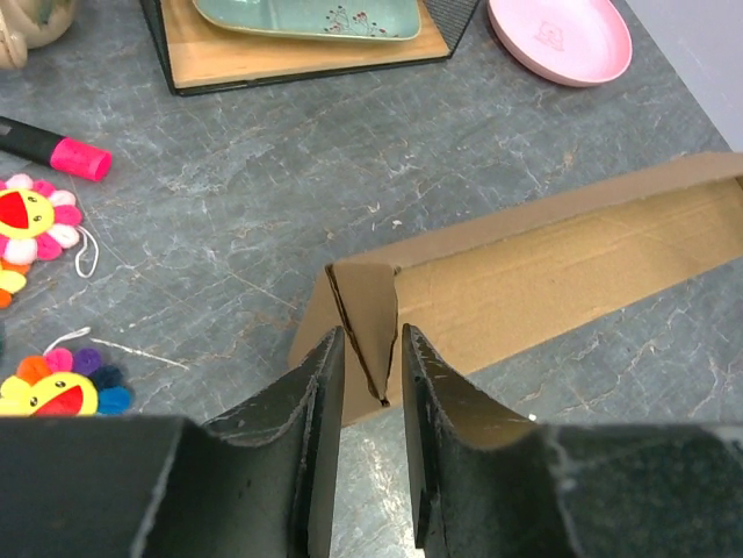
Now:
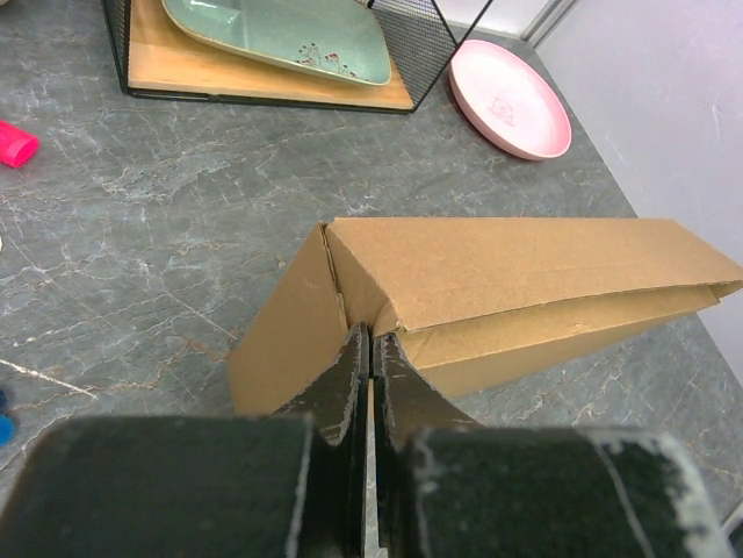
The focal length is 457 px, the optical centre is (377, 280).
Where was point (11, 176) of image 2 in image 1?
[95, 189]
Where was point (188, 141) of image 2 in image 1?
[234, 130]
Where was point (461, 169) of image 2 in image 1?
[505, 110]
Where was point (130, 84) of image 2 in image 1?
[176, 85]
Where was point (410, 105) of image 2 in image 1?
[445, 51]
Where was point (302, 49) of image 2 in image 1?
[329, 15]
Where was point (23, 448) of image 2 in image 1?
[141, 411]
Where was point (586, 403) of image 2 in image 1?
[648, 340]
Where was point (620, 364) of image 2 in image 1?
[689, 296]
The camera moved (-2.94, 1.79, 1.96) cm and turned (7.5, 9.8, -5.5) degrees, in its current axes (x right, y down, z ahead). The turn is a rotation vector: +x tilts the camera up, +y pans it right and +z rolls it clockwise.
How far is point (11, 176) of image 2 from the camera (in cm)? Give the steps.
In image 1: (95, 189)
Lens distortion: small
With the camera's turn undone = (95, 189) rotated by (-7.5, -9.8, 5.5) degrees = (-9, 209)
Parallax in y = 209 − 176 = 33 px
Pixels from centre = 209 − 280 = -71 px
Depth = (focal length × move down − pixels from centre × move ahead) ÷ parallax = (457 × 1.79 − (-71) × 1.96) ÷ 33 = (818.03 − (-139.16)) ÷ 33 = 957.19 ÷ 33 = 29.0 cm
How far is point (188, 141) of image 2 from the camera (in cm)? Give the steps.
In image 1: (234, 130)
Lens distortion: small
With the camera's turn undone = (234, 130) rotated by (-7.5, -9.8, 5.5) degrees = (163, 169)
Parallax in y = 169 − 141 = 28 px
Pixels from centre = 169 − 280 = -111 px
Depth = (focal length × move down − pixels from centre × move ahead) ÷ parallax = (457 × 1.79 − (-111) × 1.96) ÷ 28 = (818.03 − (-217.56)) ÷ 28 = 1035.59 ÷ 28 = 37.0 cm
